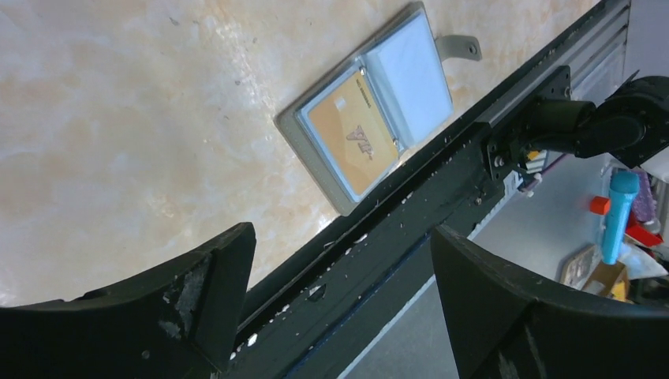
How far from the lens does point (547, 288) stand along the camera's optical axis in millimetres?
79

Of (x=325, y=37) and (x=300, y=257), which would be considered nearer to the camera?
(x=325, y=37)

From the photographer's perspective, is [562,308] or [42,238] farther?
[42,238]

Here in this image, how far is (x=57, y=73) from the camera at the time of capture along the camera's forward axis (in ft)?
0.530

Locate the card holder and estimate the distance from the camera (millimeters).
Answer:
[371,118], 270 millimeters

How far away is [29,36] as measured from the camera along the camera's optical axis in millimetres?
153

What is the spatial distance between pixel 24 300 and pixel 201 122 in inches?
5.17

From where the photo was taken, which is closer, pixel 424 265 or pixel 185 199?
pixel 185 199

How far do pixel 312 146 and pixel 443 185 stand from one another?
180 millimetres

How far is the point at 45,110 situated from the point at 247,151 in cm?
10.5

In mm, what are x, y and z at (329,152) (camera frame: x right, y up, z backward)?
(-8, 28, -257)

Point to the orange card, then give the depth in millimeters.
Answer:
[351, 136], 264 millimeters

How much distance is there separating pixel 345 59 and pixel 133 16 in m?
0.137

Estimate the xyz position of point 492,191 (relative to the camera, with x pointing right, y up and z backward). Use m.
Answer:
(0.190, -0.002, -0.424)

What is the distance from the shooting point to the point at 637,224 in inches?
30.50

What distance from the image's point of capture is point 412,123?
0.295m

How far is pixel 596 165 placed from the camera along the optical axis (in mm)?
634

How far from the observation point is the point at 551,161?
515 millimetres

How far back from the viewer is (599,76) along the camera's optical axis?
543 millimetres
